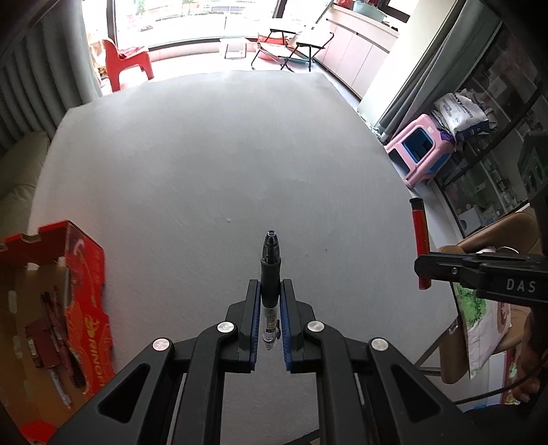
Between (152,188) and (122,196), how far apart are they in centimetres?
4.8

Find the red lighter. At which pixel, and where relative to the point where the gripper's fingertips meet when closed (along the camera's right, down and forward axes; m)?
[420, 246], offset (0.115, -0.025, 0.000)

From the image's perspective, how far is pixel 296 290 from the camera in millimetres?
241

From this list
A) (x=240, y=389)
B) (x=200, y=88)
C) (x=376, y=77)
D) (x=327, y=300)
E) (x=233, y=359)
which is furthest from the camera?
(x=376, y=77)

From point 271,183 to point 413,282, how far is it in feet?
0.92

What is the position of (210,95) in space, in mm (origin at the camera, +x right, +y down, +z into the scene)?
(-122, -289, 359)

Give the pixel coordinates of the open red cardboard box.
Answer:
(74,301)

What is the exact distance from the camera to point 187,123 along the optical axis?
12.33 inches

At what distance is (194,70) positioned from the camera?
130.7 cm

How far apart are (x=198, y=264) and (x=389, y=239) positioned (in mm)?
287

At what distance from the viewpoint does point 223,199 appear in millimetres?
269

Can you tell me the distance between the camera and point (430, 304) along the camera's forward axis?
0.896 ft

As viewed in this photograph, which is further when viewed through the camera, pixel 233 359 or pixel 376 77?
pixel 376 77

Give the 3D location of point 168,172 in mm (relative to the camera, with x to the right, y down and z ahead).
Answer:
(-144, -88, 268)

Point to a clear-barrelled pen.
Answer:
(271, 270)

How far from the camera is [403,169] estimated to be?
1242 millimetres

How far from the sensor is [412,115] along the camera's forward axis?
995mm

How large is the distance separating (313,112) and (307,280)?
356 millimetres

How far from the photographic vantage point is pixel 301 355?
2.60 inches

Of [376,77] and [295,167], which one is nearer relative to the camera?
[295,167]

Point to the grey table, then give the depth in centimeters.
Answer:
[212, 164], 28.7 centimeters
